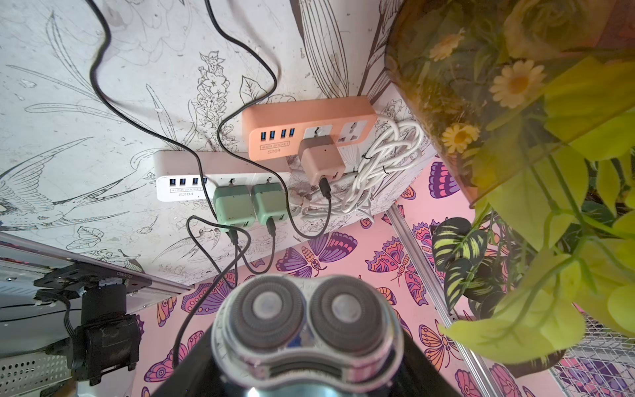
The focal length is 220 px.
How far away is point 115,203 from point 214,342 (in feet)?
0.981

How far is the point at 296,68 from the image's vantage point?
0.708ft

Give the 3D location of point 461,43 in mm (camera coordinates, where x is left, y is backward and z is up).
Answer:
(-115, -165, 105)

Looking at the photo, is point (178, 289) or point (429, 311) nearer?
point (178, 289)

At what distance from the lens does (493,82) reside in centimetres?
14.9

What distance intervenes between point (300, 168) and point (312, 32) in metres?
0.193

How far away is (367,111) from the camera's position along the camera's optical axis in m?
0.268

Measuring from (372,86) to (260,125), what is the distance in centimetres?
15.1

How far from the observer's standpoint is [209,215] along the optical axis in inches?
14.99

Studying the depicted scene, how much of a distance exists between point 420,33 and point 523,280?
189 millimetres

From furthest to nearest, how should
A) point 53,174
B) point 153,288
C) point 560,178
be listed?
1. point 153,288
2. point 53,174
3. point 560,178

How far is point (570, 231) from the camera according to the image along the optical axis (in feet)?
0.430

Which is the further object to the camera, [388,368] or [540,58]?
[540,58]

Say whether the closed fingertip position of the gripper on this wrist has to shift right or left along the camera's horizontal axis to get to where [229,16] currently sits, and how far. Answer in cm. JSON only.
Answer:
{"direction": "left", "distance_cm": 5.6}

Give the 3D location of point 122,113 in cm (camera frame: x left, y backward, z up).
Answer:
(15.2, -18.4, 6.3)

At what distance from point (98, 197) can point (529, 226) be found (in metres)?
0.407

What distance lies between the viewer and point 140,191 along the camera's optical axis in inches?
10.85

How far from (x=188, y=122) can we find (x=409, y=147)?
1.118 feet

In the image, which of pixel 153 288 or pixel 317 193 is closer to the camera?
pixel 317 193

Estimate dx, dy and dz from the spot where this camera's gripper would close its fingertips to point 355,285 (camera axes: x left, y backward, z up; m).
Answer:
(-0.015, 0.024, 0.023)

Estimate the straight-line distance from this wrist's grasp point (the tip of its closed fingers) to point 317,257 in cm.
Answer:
69.6

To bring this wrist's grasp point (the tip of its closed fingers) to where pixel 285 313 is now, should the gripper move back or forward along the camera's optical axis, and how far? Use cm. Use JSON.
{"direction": "back", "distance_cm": 3.0}

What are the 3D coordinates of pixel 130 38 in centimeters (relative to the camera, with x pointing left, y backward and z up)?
(12.0, -15.2, 10.0)

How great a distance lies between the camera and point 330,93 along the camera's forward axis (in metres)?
0.257

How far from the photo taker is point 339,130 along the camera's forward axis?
268 mm

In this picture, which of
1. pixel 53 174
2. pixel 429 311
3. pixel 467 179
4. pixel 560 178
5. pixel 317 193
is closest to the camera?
pixel 560 178

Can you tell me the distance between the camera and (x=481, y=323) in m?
0.109
